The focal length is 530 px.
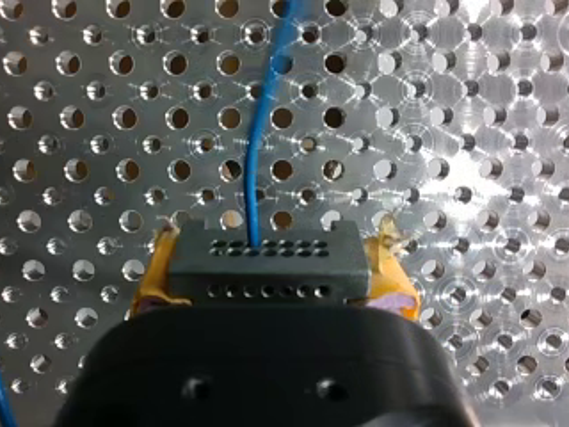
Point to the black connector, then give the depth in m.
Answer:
(271,262), 0.112 m

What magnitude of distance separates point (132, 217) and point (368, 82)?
0.106m

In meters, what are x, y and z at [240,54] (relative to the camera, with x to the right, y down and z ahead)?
(-0.016, -0.060, 0.201)

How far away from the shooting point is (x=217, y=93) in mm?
203

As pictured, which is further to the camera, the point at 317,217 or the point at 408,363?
the point at 317,217

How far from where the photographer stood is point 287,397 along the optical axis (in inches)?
2.78

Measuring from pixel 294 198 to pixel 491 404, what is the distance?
0.120m

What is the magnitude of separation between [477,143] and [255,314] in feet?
0.504

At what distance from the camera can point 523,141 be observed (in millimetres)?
209

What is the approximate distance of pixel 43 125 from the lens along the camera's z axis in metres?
0.203

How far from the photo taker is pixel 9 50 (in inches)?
7.82

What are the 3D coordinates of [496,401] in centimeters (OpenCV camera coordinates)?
(8.9, 7.8, 22.5)

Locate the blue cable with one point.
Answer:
[253, 152]

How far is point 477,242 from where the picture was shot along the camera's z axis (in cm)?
21.5

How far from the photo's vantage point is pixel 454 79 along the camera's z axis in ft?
0.672

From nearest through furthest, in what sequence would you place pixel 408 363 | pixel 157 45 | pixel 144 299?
pixel 408 363
pixel 144 299
pixel 157 45

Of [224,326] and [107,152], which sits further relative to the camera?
[107,152]

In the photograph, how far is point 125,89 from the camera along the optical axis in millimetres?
202
